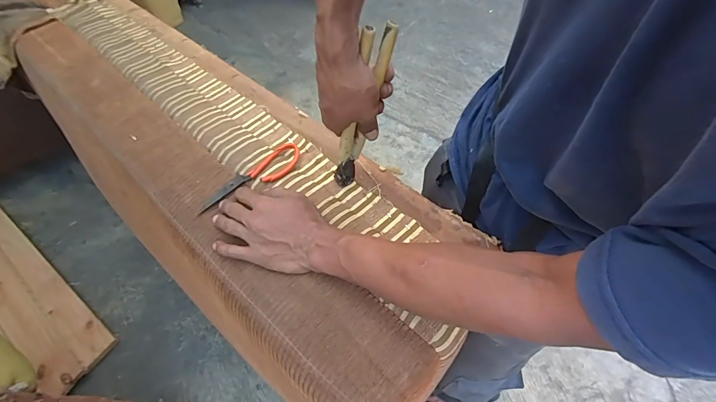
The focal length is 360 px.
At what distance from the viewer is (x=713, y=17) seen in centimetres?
15.7

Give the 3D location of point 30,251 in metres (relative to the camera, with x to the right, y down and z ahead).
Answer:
(-1.182, 0.183, 1.293)

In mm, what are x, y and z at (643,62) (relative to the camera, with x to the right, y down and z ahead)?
(148, -72, 192)

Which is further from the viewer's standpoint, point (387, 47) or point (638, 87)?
point (387, 47)

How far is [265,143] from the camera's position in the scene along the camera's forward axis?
568 millimetres

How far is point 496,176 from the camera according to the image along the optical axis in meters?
0.437

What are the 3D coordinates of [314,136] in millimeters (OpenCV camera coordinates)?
(-69, -101, 572)

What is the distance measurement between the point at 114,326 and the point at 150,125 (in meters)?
0.901

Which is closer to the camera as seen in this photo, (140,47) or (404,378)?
(404,378)

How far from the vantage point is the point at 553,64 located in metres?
0.261

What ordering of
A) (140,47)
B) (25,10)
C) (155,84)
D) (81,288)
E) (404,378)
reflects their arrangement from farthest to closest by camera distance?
(81,288) > (25,10) > (140,47) > (155,84) > (404,378)

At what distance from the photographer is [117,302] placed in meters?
1.223

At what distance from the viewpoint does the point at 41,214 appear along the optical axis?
4.564 feet

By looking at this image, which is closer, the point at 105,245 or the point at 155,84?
the point at 155,84

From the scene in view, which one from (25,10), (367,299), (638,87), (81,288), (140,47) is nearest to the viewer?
(638,87)

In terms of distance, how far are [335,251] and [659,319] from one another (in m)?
0.273

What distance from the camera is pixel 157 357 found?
3.724 ft

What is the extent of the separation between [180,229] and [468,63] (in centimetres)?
188.6

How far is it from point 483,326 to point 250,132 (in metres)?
0.455

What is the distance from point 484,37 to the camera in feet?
6.929

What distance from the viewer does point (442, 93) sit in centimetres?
183.5

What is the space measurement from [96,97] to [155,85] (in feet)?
0.339

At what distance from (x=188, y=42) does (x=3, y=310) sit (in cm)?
109.5
